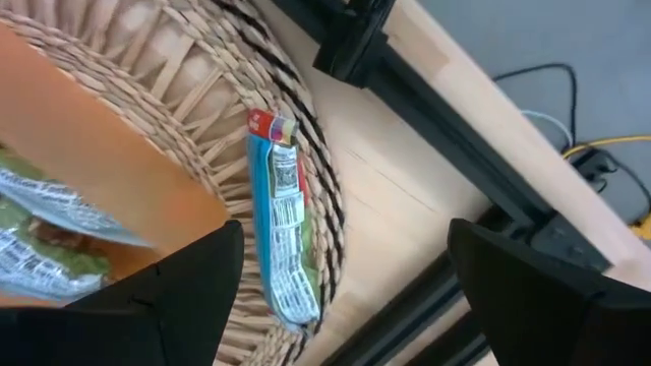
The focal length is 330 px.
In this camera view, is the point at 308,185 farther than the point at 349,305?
No

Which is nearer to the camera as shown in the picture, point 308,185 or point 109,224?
point 109,224

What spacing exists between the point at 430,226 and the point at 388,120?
7.3 cm

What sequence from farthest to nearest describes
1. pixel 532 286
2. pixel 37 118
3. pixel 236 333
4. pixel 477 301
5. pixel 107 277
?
pixel 236 333, pixel 107 277, pixel 37 118, pixel 477 301, pixel 532 286

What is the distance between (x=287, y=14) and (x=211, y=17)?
0.04 metres

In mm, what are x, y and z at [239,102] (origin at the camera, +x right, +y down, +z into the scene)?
(-42, -39, 167)

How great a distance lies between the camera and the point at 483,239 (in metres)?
0.09

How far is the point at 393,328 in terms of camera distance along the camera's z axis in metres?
0.22

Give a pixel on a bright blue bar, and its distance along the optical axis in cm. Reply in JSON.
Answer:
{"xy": [282, 226], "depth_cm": 16.5}

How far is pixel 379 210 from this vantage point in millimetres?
198

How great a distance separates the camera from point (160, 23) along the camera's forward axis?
0.492 feet

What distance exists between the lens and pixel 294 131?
147 mm

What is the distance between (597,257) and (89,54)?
298 mm

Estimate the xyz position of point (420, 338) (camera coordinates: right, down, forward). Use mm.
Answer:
(68, 111, 232)

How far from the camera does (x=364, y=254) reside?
211mm

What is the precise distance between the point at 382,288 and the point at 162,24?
0.647 ft

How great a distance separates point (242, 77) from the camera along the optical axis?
16.1 cm

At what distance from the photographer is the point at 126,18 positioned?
14.8 centimetres
